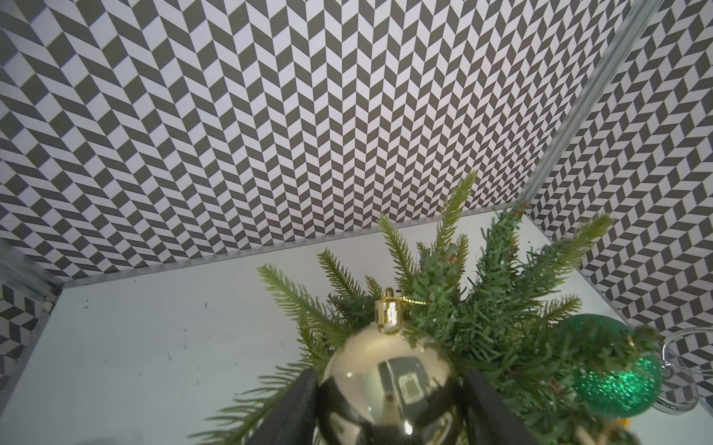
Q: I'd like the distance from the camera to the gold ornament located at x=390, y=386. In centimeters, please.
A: 8.0 cm
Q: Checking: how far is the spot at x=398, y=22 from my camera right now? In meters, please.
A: 0.373 m
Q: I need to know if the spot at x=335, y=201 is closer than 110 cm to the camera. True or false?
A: True
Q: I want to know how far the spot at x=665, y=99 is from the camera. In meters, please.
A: 0.498 m
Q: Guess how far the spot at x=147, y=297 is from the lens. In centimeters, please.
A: 49.0 cm
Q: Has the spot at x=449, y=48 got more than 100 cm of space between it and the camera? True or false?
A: False
